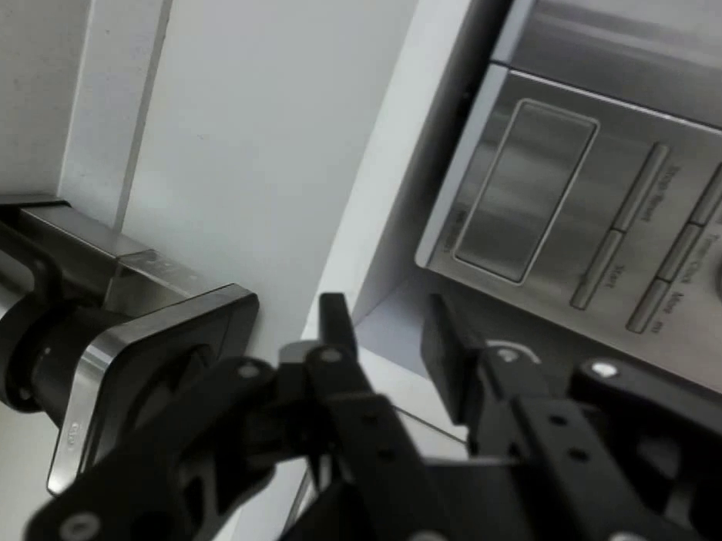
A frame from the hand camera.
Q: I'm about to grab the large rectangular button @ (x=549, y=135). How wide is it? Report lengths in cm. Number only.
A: 2.9
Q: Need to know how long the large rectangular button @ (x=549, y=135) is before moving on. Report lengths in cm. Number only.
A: 6.9
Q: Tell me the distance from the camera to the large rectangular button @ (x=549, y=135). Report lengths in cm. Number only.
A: 22.0
